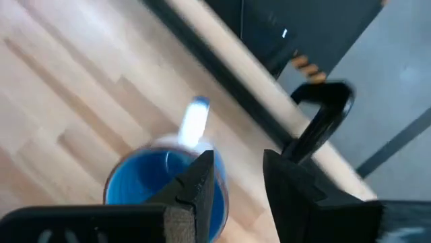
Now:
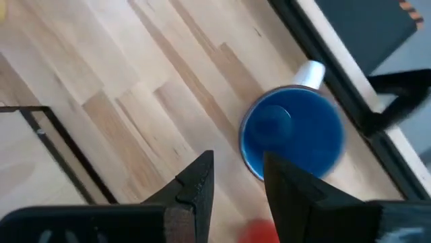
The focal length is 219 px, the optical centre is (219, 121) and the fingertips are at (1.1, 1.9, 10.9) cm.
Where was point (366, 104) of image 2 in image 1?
[286, 127]
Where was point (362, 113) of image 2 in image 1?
[282, 140]
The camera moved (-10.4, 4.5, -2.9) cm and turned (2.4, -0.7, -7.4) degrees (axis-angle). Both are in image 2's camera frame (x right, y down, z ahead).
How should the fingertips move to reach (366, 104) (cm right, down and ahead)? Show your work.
In image 1: (286, 127)
Lens distortion: small
With the camera's turn undone = (286, 127) rotated by (-2.4, 0.7, 7.4) degrees = (287, 145)
Parallax in x = 287 - 366 = -79 px
Pixels from centre = 287 - 219 = 68 px
Depth = (focal length × move right - pixels from centre × move ahead) / parallax = (219 × (-10.4) - 68 × (-2.9)) / (-79) = (-2277.6 - (-197.2)) / (-79) = -2080.4 / (-79) = 26.3 cm
Right of the camera ≈ 17.8 cm
Down from the camera ≈ -2.1 cm
Offset = (right, down, depth) - fingertips = (17.8, -2.1, 26.3) - (1.1, 1.9, 10.9) = (16.7, -4.0, 15.4) cm
Would the fingertips close on that exact spot? no
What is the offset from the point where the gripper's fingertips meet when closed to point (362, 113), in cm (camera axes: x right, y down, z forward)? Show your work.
In image 1: (282, 140)
Lens distortion: small
With the camera's turn undone = (282, 140) rotated by (-2.4, 0.7, 7.4) degrees = (282, 158)
Parallax in x = 282 - 362 = -80 px
Pixels from centre = 282 - 219 = 63 px
Depth = (focal length × move right - pixels from centre × move ahead) / parallax = (219 × (-10.4) - 63 × (-2.9)) / (-80) = (-2277.6 - (-182.7)) / (-80) = -2094.9 / (-80) = 26.2 cm
Right of the camera ≈ 17.3 cm
Down from the camera ≈ -1.0 cm
Offset = (right, down, depth) - fingertips = (17.3, -1.0, 26.2) - (1.1, 1.9, 10.9) = (16.2, -2.9, 15.3) cm
Would the fingertips close on that exact spot? no
